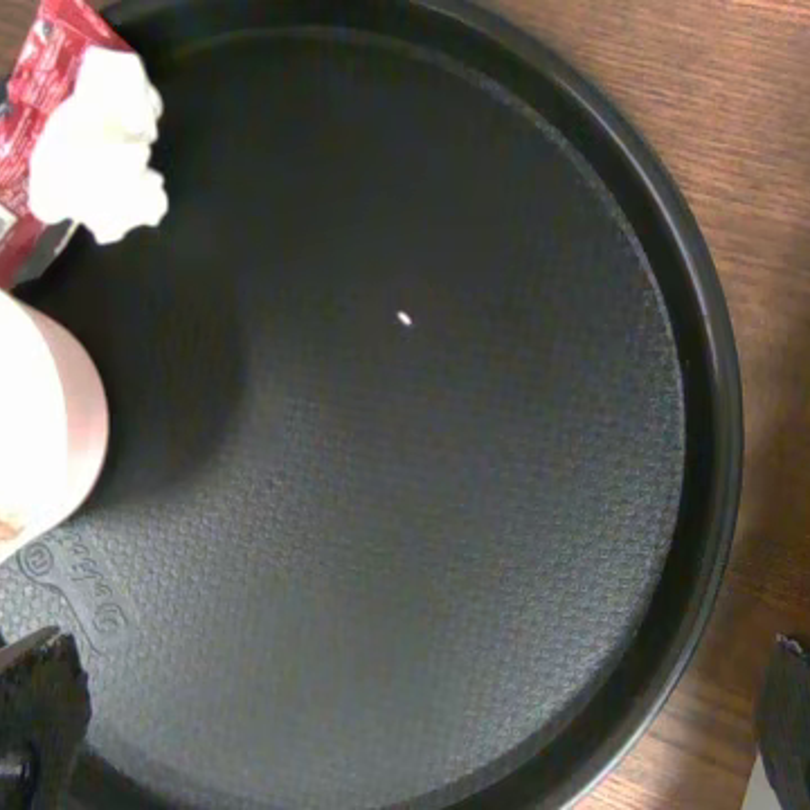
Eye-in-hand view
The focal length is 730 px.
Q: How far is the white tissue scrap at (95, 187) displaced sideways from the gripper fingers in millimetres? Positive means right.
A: -128
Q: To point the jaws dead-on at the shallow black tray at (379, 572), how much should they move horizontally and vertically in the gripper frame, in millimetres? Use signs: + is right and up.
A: [-18, -111]
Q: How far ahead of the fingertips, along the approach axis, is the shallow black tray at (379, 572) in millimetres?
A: 165
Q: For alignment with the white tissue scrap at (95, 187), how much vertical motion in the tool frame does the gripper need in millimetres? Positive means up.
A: 30
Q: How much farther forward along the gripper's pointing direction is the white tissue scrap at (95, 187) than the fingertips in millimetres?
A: 220
